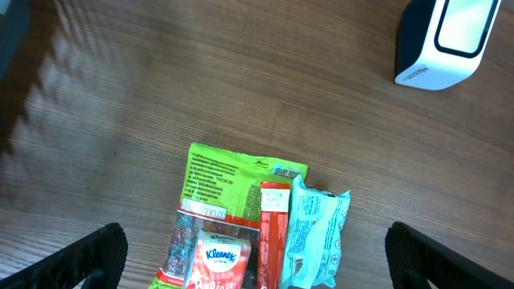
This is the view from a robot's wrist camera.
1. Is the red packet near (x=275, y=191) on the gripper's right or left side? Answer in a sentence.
The lateral correction needed for the red packet near (x=275, y=191) is to the right.
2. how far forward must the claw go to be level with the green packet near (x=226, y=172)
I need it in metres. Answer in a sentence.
The green packet near (x=226, y=172) lies ahead of the gripper tips, along the gripper axis, by 0.173m.
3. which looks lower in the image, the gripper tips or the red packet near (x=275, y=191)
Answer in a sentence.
The gripper tips are lower in the image.
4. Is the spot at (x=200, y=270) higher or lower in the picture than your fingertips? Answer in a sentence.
The spot at (x=200, y=270) is lower in the picture.
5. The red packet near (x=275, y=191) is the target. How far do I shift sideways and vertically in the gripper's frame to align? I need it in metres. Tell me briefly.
Go 0.021m right and 0.101m down.
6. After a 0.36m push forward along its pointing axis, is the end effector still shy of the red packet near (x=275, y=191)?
No.
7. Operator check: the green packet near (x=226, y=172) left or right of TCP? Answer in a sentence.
Relative to the gripper, the green packet near (x=226, y=172) is on the left.
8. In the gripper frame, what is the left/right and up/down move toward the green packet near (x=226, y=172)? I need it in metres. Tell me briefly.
You'd move 0.034m left and 0.081m down.
